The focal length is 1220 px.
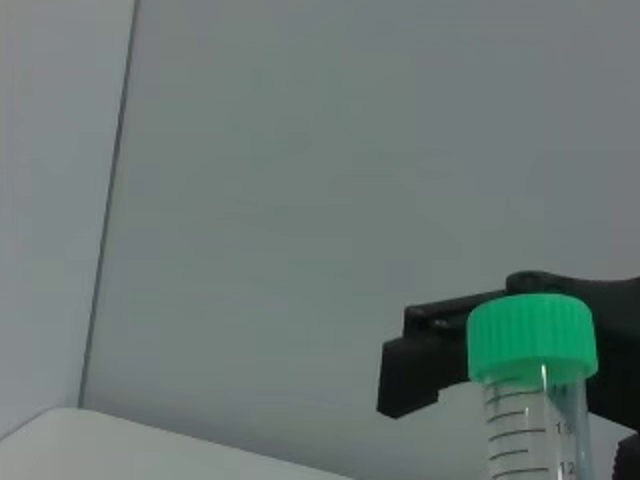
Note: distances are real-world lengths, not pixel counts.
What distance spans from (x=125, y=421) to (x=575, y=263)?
313mm

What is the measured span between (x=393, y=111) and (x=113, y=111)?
0.186 m

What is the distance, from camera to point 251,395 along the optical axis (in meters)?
0.837

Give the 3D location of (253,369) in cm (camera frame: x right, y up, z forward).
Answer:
(-4.6, -8.9, 83.4)

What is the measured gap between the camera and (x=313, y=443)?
83.2 cm

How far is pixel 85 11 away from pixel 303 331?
25.3 centimetres

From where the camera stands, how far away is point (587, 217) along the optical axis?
30.40 inches

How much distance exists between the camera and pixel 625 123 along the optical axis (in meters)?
0.760

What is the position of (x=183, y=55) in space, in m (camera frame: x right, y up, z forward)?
(-0.091, 0.123, 0.815)

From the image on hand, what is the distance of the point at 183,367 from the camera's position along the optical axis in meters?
0.844

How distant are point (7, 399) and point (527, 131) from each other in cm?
36.3

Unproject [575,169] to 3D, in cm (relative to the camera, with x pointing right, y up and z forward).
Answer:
(15.8, 4.4, 77.0)

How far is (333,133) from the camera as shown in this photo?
2.625ft

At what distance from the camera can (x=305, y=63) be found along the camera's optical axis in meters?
0.798

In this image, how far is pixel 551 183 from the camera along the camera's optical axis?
0.774 m

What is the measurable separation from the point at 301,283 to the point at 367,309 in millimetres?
48

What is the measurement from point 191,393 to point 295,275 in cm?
11.5

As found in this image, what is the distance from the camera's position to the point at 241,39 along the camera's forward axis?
0.806 m
